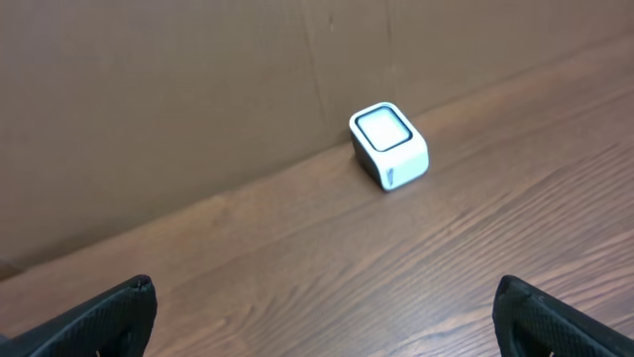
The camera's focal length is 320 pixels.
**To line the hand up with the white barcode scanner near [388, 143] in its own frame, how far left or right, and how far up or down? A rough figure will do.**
111 millimeters to the right, 101 millimeters down

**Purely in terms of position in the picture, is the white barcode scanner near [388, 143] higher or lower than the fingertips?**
higher

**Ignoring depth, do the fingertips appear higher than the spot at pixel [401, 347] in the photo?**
yes

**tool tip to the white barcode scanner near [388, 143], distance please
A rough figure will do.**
439 millimeters

